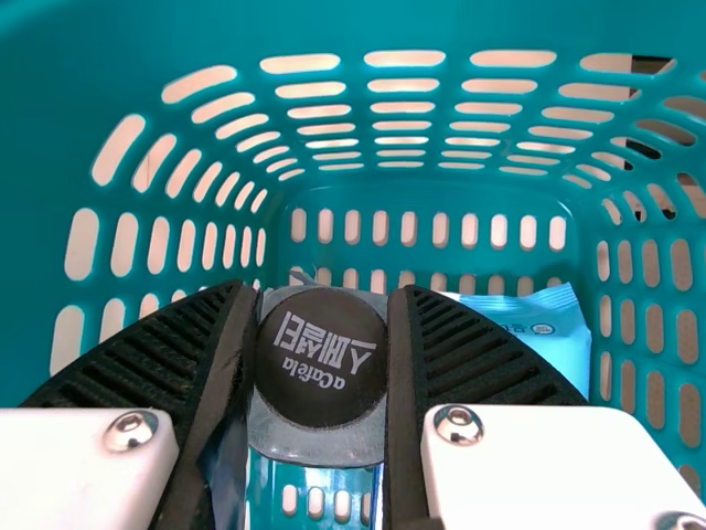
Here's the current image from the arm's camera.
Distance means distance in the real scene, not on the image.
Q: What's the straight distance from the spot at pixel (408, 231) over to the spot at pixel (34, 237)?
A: Estimated: 0.199 m.
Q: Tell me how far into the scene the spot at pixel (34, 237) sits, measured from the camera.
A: Estimated at 0.117 m.
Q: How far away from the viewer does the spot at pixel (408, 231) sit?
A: About 0.274 m.
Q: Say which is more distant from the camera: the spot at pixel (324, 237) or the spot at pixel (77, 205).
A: The spot at pixel (324, 237) is further away.
